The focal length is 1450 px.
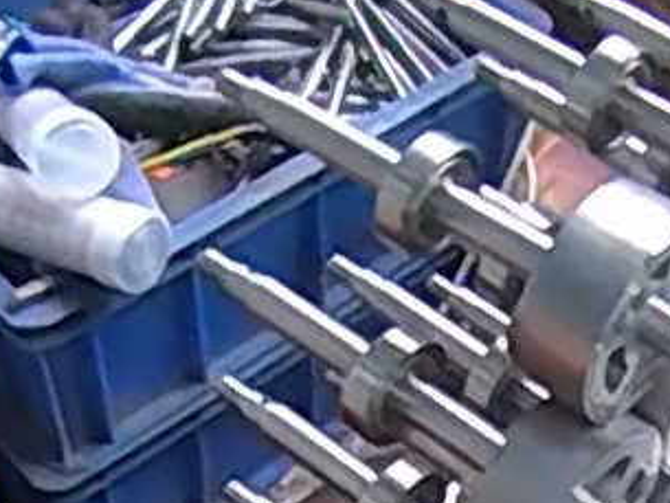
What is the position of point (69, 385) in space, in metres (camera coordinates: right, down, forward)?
(-0.153, 0.077, 0.865)

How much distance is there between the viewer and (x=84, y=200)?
0.78 meters

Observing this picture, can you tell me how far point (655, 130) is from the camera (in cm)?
36.3

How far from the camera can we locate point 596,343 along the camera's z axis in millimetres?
309

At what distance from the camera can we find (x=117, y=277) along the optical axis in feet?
2.56

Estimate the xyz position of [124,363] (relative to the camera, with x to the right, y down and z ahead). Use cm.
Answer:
(-12.4, 6.6, 88.1)

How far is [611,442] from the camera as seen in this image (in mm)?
332

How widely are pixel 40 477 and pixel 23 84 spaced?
22.6 centimetres

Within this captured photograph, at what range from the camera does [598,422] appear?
329 millimetres

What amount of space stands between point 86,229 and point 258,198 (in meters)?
0.12

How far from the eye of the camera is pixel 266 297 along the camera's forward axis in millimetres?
404

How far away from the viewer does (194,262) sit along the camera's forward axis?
0.83m

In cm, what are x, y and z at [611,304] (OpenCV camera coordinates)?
(5.9, 1.1, 30.5)

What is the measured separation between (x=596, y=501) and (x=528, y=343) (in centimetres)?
4.4

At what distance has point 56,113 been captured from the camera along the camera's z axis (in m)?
0.78

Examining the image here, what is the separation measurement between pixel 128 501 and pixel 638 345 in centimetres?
67.0
